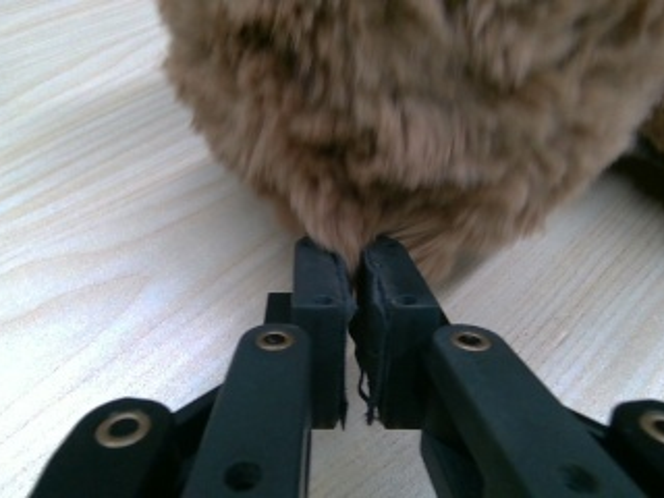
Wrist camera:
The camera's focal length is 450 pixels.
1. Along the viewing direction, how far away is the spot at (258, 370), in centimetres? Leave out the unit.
6.3
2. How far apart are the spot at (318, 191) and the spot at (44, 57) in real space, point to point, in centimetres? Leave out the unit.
19.2
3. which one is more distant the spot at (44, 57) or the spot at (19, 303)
spot at (44, 57)
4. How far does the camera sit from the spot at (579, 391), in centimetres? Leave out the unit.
11.9
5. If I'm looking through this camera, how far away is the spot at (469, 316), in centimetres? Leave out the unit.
13.1
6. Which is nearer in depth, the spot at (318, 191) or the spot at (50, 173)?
spot at (318, 191)
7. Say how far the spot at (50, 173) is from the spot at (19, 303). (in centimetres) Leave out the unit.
5.6
